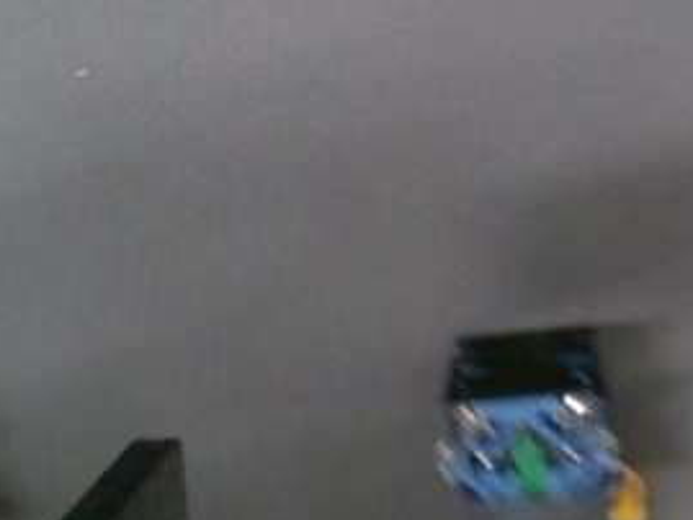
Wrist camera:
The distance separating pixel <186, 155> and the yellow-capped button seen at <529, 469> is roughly 10 cm.
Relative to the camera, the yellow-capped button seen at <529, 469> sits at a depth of 22 cm.
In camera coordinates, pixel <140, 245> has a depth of 24 cm.
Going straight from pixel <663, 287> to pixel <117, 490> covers 13 cm.
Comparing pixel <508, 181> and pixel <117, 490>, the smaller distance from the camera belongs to pixel <117, 490>.
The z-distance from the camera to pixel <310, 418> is 26 cm.
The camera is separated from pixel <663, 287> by 22 cm.
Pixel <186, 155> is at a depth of 23 cm.
